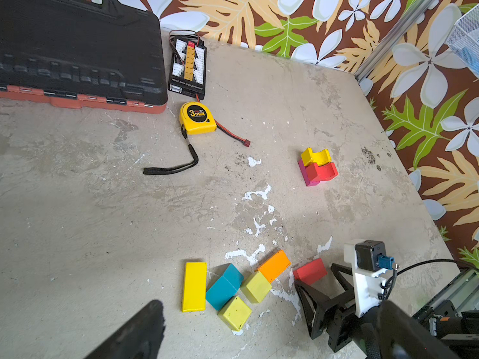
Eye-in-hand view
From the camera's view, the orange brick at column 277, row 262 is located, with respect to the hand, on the right.
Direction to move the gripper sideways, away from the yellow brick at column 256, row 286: right.
